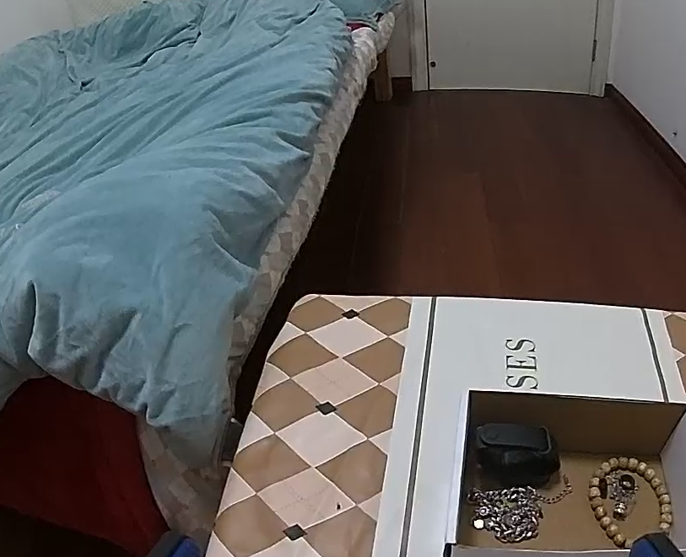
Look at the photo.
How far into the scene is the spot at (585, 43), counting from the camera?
Somewhere near 2.11 m.

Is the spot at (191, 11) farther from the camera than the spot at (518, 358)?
yes

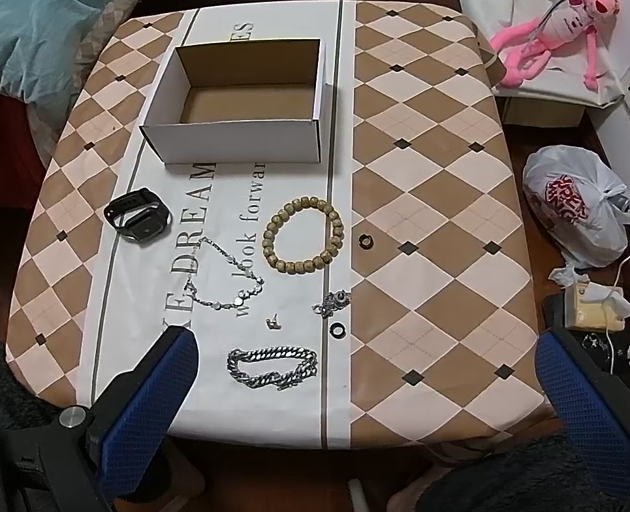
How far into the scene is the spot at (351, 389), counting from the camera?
Somewhere near 0.33 m.

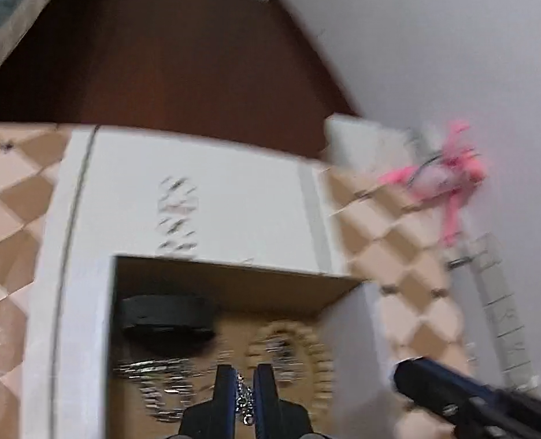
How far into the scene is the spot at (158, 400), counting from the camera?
Somewhere near 0.20 m.

